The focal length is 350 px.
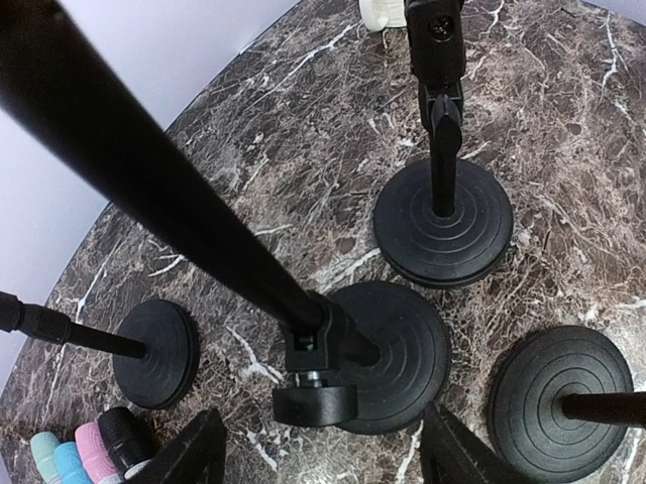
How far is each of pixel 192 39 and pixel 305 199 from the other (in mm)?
338

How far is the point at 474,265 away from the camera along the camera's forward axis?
22.8 cm

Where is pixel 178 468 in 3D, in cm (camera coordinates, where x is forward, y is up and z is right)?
(6.1, -4.9, -3.0)

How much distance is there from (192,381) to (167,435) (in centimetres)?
6.2

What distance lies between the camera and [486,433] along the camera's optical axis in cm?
19.1

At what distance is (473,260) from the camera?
229 mm

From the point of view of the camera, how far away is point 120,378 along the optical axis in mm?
287

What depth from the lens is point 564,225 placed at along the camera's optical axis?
226mm

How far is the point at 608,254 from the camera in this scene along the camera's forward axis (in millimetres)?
203

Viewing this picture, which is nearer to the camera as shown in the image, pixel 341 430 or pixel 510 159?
pixel 341 430

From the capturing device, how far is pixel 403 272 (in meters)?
0.249

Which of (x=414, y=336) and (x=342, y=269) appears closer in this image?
(x=414, y=336)

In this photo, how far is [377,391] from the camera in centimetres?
21.5

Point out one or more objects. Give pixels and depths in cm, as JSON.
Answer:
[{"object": "clamp knob", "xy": [315, 404], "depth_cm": 10.2}]

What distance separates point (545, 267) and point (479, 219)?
6.5 centimetres

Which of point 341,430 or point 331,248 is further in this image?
point 331,248

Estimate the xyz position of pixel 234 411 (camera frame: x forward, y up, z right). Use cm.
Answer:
(25.7, -13.9, -6.6)

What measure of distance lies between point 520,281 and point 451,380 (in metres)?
0.088
